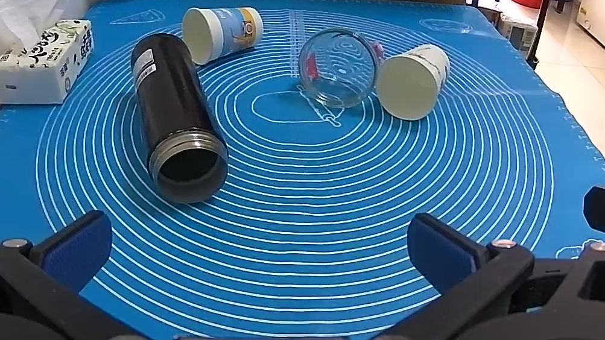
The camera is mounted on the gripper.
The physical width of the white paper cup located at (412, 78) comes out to 65 mm.
